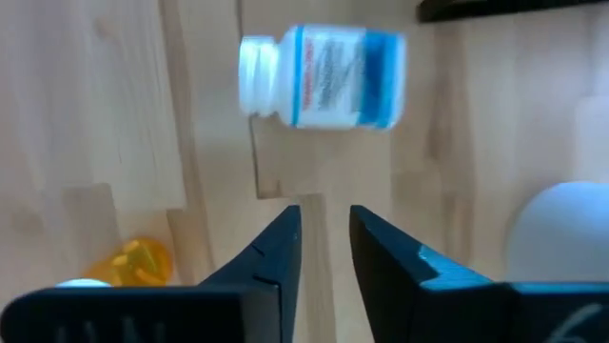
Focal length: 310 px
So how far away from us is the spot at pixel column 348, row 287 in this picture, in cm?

19.7 centimeters

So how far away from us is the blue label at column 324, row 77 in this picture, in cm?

13.8 centimeters

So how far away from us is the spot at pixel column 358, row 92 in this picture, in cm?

14.1 centimeters

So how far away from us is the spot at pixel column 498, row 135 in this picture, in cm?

19.2 centimeters

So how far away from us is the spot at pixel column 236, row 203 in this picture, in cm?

18.3 centimeters

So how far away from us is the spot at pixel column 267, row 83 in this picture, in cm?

14.0 centimeters

